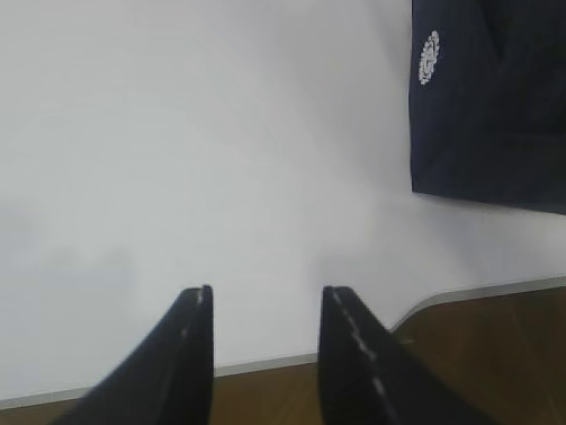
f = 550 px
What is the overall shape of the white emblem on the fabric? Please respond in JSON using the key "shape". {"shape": "oval"}
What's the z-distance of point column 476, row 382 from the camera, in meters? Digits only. 1.037
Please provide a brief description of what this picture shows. The picture shows a plain white surface with a dark cloth bearing a white emblem at the upper right, a brown area along the bottom, and two dark gripper fingers in the foreground.
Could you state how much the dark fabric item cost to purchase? The price of the dark fabric item cannot be determined from the photo.
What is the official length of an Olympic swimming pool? An Olympic swimming pool is 50 metres long.
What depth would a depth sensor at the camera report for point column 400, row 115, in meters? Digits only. 0.439
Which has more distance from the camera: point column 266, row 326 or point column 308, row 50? point column 308, row 50
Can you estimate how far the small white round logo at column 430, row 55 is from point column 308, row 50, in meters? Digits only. 0.134
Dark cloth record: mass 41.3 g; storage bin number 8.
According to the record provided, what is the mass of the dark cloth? 41.3 g
